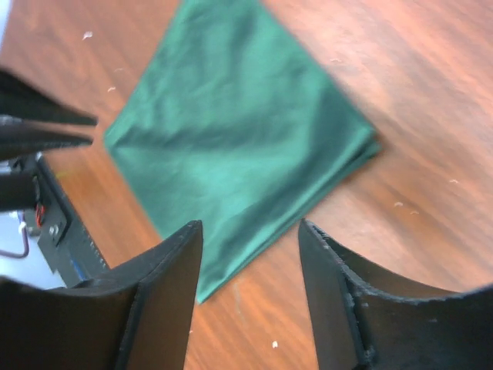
1. Quick check: fingertips to the cloth at [233, 135], along the approach axis, how far?
(A) 4 centimetres (B) 14 centimetres (C) 7 centimetres (D) 2 centimetres
(B) 14 centimetres
2. Relative to where the hand is now, is the cloth at [233, 135] left or right?
(A) left (B) right
(A) left
